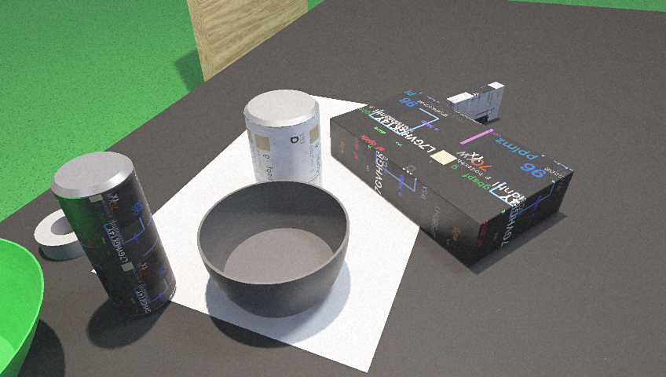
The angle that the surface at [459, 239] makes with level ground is 90 deg.
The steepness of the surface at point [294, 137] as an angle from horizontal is 90 deg.
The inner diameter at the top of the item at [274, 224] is 4.8 in.
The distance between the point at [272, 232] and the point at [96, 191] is 7.0 in.
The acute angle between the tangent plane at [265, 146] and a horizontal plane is 90 deg.
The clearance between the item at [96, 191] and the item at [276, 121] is 4.7 in.
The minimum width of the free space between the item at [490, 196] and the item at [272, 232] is 3.3 in.
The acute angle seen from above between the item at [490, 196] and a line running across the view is 56 deg.
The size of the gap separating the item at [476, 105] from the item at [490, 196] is 0.7 in.
